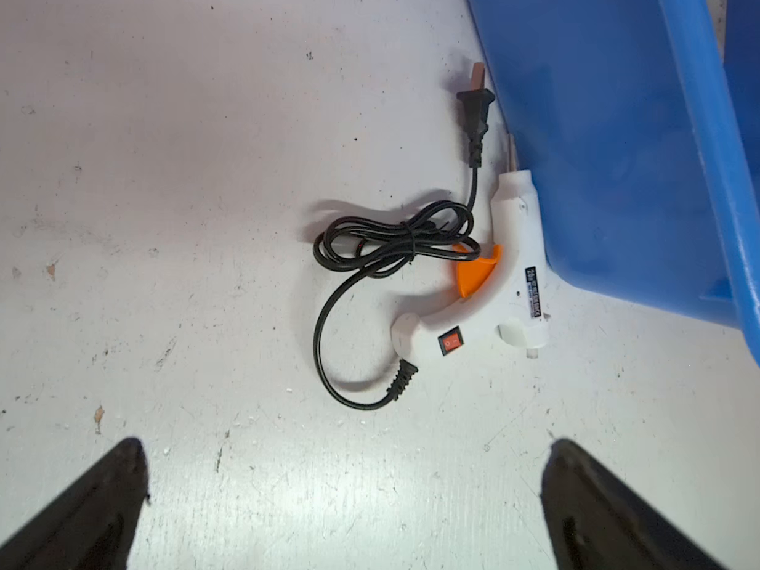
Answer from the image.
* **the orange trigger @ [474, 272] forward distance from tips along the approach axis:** 0.148 m
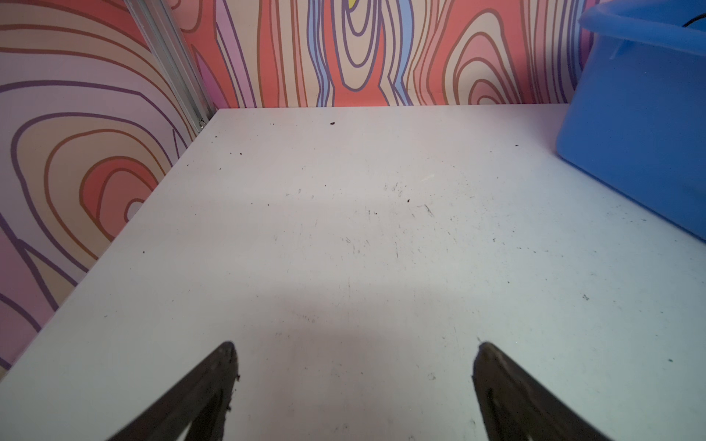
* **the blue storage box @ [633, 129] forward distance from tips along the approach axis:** 0.160 m
